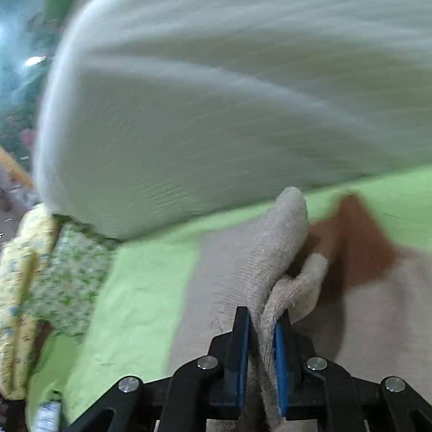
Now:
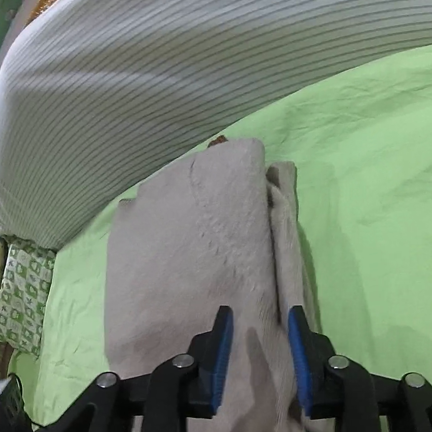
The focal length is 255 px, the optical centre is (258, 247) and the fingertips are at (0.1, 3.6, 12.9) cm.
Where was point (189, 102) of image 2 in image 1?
[317, 131]
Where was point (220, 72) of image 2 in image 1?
[361, 104]
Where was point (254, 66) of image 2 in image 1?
[407, 109]
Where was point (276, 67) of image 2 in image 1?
out of view
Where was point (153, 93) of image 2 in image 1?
[269, 107]
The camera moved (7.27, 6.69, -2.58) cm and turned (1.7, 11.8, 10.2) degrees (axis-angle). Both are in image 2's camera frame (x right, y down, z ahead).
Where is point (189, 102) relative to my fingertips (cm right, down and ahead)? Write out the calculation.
Same point in image 1: (317, 131)
Lens distortion: too large to triangulate
Depth by eye ~ 25.0 cm
Right of the camera ~ -7.8 cm
Down from the camera ~ -16.5 cm
From the fingertips = (right, down, depth) - fingertips = (-7.8, -16.5, 25.0) - (0.1, 3.6, 12.9) = (-7.9, -20.1, 12.1) cm
Between the fingers? no
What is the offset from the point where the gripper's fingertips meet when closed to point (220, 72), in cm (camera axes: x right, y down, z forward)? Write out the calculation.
Same point in image 1: (361, 104)
Lens distortion: too large to triangulate
Depth by eye ~ 22.5 cm
Right of the camera ~ -4.0 cm
Down from the camera ~ -18.8 cm
From the fingertips = (right, down, depth) - fingertips = (-4.0, -18.8, 22.5) - (0.1, 3.6, 12.9) = (-4.1, -22.4, 9.6) cm
Between the fingers? no
